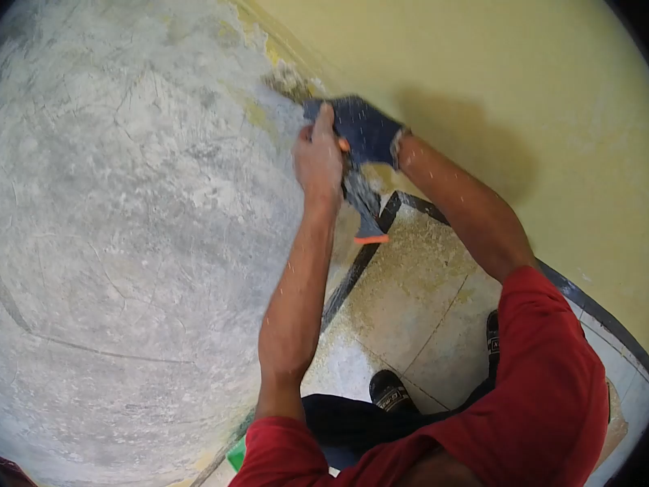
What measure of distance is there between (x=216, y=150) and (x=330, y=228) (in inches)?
7.83

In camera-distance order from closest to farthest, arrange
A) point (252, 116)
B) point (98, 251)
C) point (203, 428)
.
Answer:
point (98, 251)
point (252, 116)
point (203, 428)

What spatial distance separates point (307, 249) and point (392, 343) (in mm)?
527

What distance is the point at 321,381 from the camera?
0.73m

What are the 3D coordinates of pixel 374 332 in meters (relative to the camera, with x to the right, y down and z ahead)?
(0.153, 0.266, 0.703)

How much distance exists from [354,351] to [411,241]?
14.87 inches

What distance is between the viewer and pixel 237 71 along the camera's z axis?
0.899 feet

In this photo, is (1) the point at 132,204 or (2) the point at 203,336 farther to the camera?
(2) the point at 203,336

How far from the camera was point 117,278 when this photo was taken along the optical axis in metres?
0.27

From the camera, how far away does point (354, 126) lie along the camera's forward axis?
0.877ft

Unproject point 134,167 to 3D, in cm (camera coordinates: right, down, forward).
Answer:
(-24.2, -9.9, 23.9)

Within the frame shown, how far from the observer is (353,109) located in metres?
0.27

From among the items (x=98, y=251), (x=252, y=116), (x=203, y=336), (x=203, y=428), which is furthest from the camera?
(x=203, y=428)

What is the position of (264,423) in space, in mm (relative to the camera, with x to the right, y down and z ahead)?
(-61, 195, 212)

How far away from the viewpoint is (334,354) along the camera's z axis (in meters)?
0.75

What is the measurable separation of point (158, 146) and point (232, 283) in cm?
27.8

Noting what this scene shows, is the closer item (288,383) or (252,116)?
(288,383)

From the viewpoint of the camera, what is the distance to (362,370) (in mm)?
682

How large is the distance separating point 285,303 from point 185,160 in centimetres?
23.4

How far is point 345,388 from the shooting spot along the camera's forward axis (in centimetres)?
68.4

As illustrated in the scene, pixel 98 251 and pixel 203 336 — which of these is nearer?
pixel 98 251

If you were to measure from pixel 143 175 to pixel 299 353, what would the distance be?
0.30 m

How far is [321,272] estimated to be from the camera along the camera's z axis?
292mm
